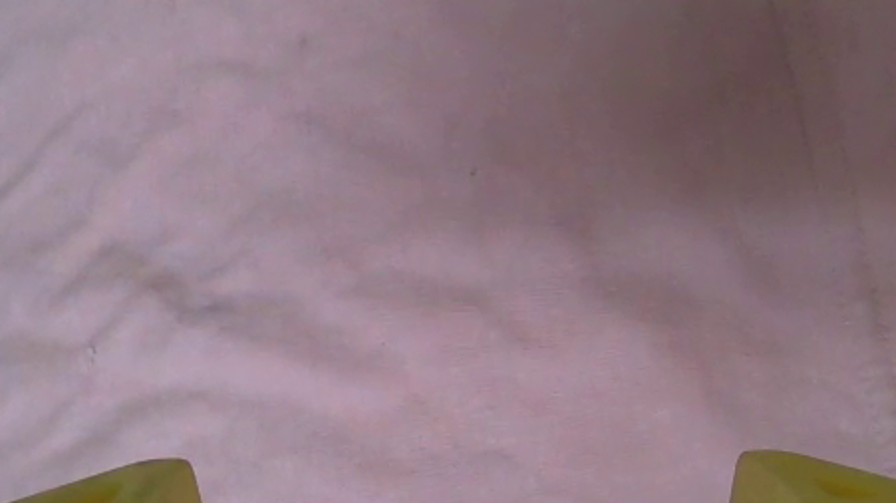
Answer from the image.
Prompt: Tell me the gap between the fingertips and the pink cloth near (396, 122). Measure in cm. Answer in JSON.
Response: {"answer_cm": 11.7}

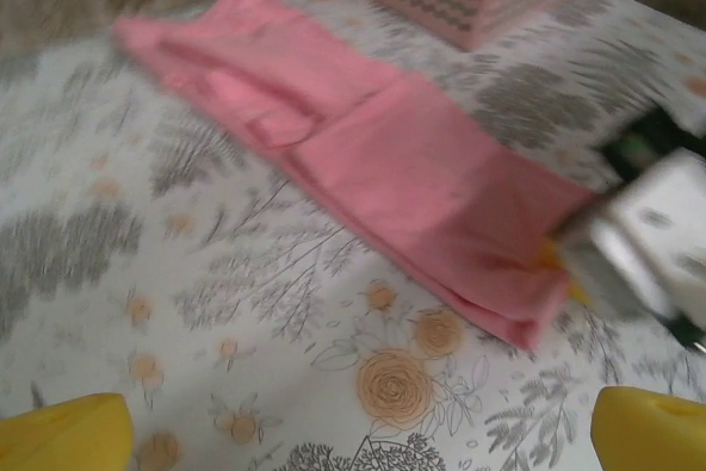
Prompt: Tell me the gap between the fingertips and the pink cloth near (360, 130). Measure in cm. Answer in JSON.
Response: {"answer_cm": 26.1}

